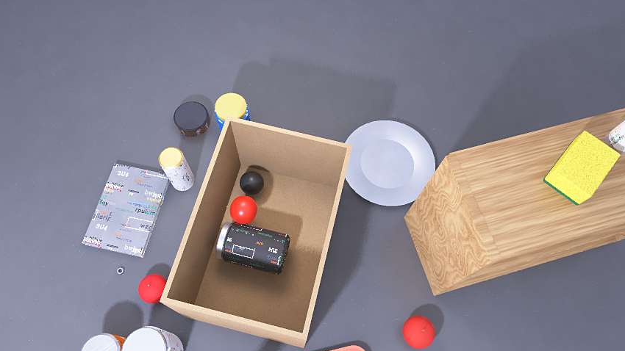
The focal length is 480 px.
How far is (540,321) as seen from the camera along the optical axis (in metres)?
1.04

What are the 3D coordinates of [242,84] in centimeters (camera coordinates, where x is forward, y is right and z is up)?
(125.7, -18.5, 24.1)

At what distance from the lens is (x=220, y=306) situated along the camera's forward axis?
3.374 ft

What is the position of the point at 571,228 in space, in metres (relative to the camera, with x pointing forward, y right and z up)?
(0.778, 0.420, -0.085)

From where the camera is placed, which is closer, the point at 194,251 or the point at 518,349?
the point at 194,251

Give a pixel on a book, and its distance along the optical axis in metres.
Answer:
(127, 211), 1.092 metres

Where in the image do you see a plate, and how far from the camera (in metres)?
(389, 163), 1.178 metres

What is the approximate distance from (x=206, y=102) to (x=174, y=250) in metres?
0.39

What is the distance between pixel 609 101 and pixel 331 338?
962mm

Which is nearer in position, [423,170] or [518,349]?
[518,349]

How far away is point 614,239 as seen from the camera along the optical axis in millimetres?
1108

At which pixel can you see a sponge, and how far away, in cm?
(581, 168), 77.5 cm

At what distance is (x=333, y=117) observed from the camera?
4.030ft

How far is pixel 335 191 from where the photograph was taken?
1.14 m

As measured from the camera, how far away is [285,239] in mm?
1008

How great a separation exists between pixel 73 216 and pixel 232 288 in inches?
16.06

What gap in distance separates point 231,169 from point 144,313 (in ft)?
1.18

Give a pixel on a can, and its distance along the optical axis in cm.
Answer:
(191, 119), 117.0 cm

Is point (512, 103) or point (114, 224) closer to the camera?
point (114, 224)

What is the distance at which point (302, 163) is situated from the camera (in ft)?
3.50

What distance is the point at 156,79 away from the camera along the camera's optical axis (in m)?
1.25
